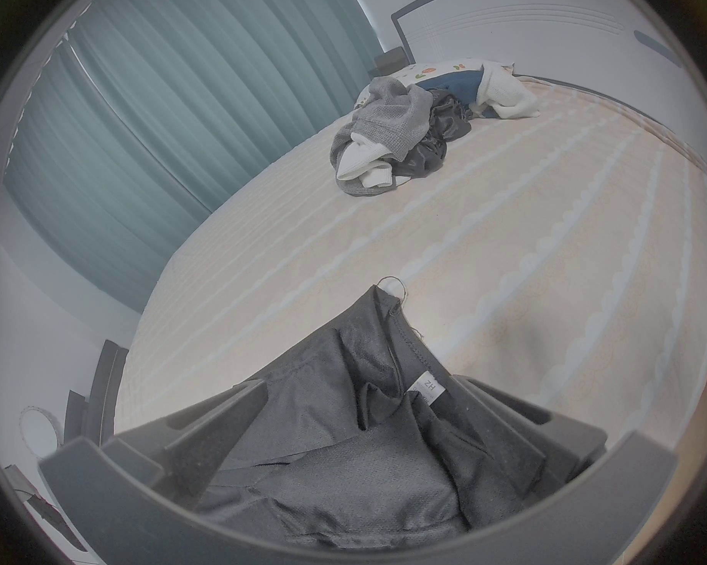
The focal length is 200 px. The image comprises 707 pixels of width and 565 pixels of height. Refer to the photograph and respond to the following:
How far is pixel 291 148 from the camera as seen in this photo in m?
1.202

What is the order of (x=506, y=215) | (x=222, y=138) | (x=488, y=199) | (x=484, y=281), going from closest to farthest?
(x=484, y=281) < (x=506, y=215) < (x=488, y=199) < (x=222, y=138)

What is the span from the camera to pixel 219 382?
0.730 ft

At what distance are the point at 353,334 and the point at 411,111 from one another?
297 millimetres

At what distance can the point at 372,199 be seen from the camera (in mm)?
289

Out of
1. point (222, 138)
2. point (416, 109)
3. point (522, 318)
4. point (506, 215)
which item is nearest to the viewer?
point (522, 318)

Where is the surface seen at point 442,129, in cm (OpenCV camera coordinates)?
(16.0, -27.6, 28.6)

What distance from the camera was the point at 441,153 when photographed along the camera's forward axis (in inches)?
10.66

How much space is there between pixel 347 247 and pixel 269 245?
0.619 feet

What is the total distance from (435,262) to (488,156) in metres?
0.219

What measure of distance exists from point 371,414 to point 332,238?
0.222 metres

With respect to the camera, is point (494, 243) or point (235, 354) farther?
point (235, 354)

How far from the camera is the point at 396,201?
262mm

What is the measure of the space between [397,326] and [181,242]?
1933mm

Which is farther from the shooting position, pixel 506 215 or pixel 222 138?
pixel 222 138

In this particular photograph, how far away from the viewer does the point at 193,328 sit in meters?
0.339

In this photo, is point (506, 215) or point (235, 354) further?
point (235, 354)

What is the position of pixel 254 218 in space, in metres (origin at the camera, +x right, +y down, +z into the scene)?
(-0.273, -0.177, 0.502)

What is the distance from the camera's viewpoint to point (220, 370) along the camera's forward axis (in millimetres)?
235

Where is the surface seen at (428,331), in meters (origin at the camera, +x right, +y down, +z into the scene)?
(0.061, 0.040, 0.153)

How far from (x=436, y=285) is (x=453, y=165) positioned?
213 mm

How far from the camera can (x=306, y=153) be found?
0.709 metres

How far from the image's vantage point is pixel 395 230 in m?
0.232
